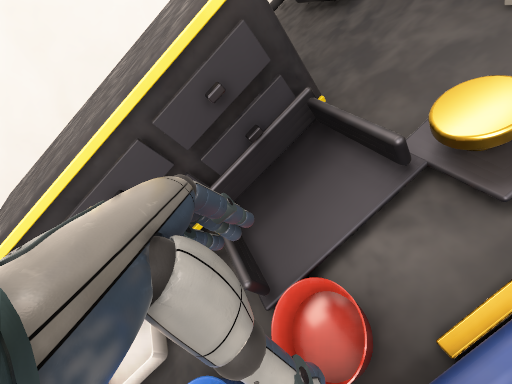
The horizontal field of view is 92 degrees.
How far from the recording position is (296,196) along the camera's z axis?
1.103 feet

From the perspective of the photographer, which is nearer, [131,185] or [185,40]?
[185,40]

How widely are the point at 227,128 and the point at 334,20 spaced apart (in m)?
0.391

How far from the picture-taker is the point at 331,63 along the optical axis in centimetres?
46.3

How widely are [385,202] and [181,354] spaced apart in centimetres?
33.1

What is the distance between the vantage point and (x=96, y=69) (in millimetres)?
1051

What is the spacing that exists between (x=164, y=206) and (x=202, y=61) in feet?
0.860

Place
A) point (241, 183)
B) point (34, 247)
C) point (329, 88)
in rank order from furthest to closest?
point (329, 88) > point (241, 183) > point (34, 247)

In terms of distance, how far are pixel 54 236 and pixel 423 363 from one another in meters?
0.258

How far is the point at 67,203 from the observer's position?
1.054 ft

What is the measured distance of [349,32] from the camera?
0.476 meters

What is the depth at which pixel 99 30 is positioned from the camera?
990mm

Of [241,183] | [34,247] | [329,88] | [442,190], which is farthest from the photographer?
[329,88]

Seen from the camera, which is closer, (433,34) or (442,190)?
(442,190)

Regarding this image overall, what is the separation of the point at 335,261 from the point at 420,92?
24.1 cm

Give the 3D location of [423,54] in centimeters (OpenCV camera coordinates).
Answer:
(23.2, -19.0, 34.4)

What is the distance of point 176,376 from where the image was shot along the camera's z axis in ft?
1.086

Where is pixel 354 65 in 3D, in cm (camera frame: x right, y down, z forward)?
(16.7, -21.4, 42.0)

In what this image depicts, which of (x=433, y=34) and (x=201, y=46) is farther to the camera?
(x=433, y=34)

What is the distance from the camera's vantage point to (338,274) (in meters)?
0.269

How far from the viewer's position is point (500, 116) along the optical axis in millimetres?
195

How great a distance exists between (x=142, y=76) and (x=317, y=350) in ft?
1.127

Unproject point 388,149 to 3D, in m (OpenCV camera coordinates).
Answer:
(0.136, -0.044, 0.256)
